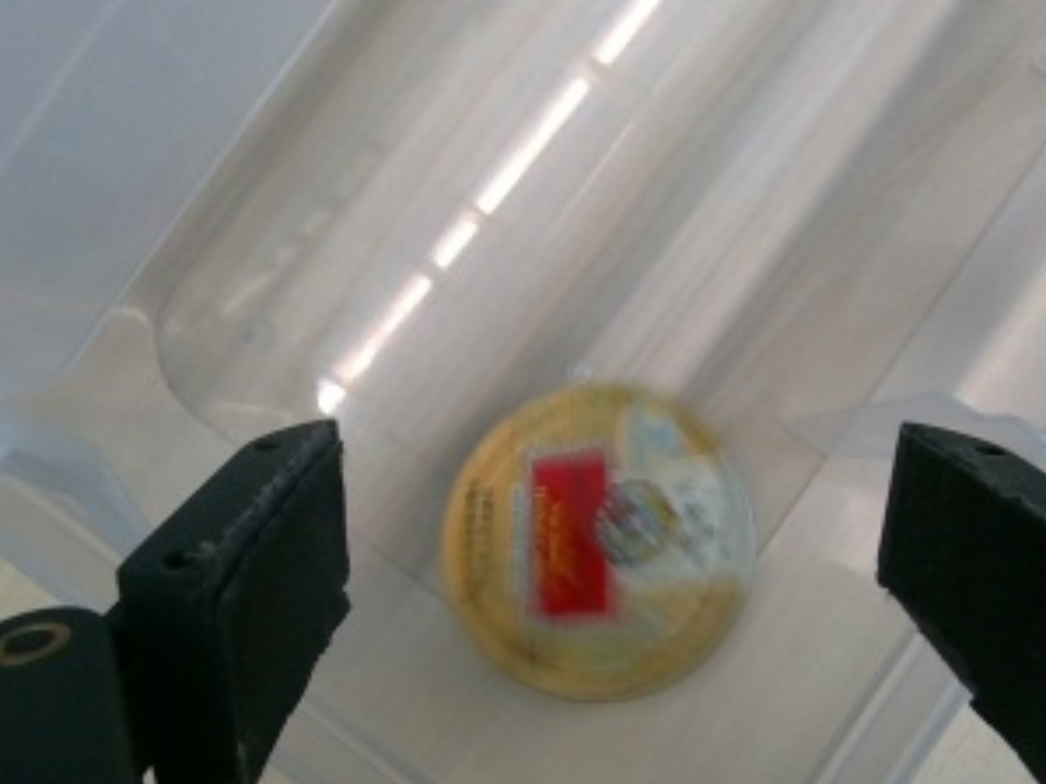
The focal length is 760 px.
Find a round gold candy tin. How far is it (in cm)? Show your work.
Pixel: (596, 540)
Edges: (465, 624), (729, 465)
Apparent size = sqrt((729 - 465)^2 + (624 - 465)^2) = 308 px
True size ≈ 7.9 cm
Depth = focal length * true size / apparent size = 760 * 7.9 / 308 = 19.5 cm
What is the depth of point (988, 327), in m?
0.205
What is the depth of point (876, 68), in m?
0.209
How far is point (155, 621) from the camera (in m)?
0.065
